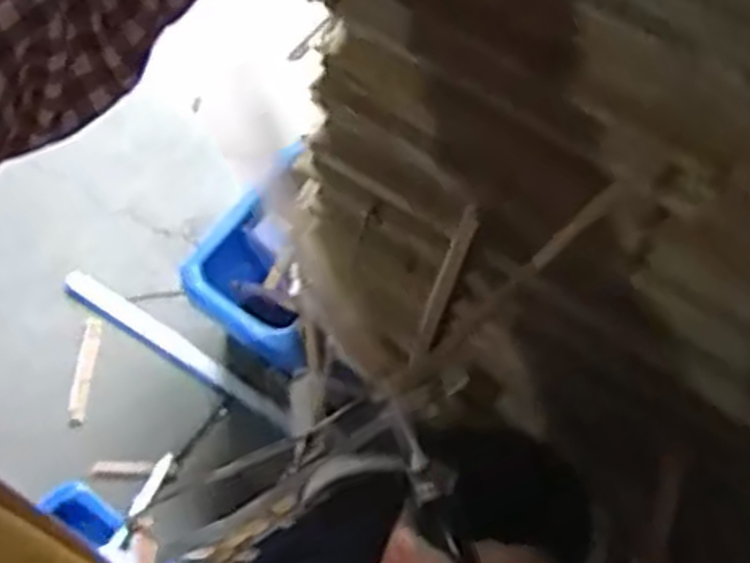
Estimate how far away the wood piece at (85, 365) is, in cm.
107.8
